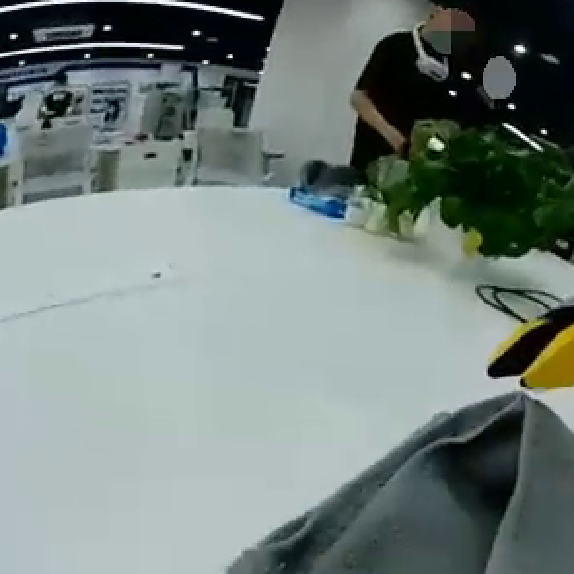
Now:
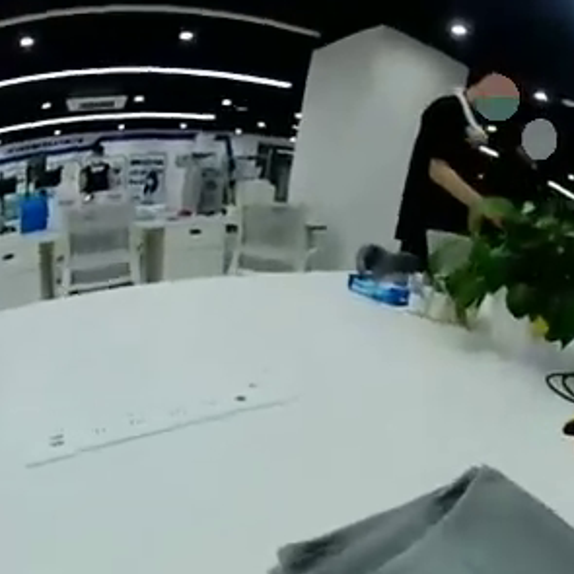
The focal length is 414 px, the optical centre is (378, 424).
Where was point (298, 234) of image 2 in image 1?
[254, 160]
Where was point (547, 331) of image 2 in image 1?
[480, 244]
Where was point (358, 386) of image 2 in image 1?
[277, 274]
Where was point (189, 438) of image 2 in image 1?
[104, 309]
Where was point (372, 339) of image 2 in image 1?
[302, 240]
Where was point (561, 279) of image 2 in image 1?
[499, 194]
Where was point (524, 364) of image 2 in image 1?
[457, 277]
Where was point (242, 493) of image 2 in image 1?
[142, 351]
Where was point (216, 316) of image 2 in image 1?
[153, 217]
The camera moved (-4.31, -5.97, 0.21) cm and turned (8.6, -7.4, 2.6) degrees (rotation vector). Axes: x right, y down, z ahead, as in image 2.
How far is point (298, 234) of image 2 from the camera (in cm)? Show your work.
Match in image 1: (254, 160)
Lens distortion: too large to triangulate
Depth by eye ~ 266.2 cm
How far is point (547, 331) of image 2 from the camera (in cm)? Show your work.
Match in image 1: (480, 244)
Lens distortion: too large to triangulate
Depth by eye ~ 65.2 cm
